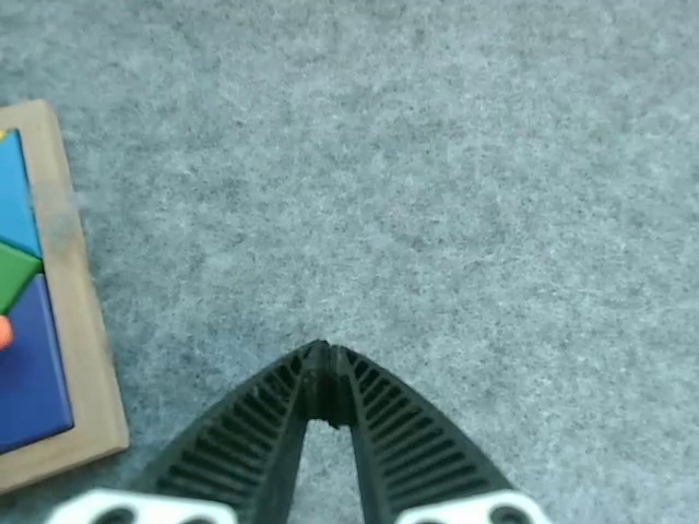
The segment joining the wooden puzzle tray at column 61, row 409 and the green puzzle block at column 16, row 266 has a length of 46 mm.
